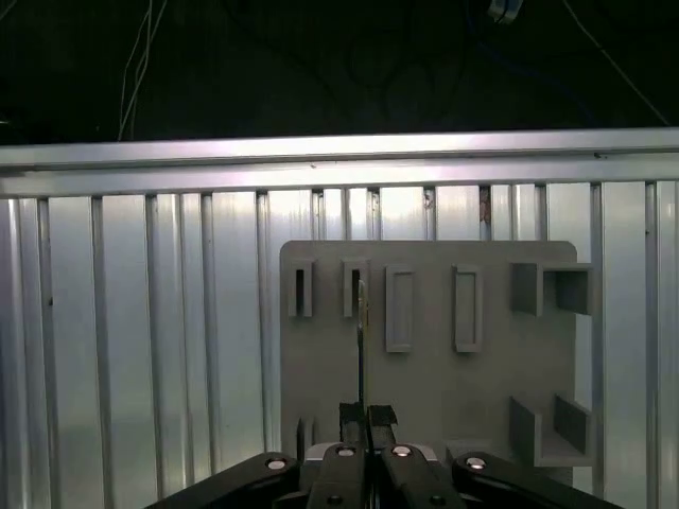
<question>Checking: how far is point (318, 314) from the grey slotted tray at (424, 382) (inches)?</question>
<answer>3.5 in</answer>
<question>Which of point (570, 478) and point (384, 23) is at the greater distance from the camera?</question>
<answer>point (384, 23)</answer>
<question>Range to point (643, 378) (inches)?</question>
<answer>11.8 in</answer>
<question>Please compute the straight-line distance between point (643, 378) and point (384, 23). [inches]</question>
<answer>42.8 in</answer>
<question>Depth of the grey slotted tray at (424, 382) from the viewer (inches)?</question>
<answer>11.6 in</answer>
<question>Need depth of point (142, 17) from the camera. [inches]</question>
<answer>44.5 in</answer>
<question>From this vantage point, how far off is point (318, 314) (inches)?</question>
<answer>11.6 in</answer>
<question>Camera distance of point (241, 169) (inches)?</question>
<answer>11.8 in</answer>
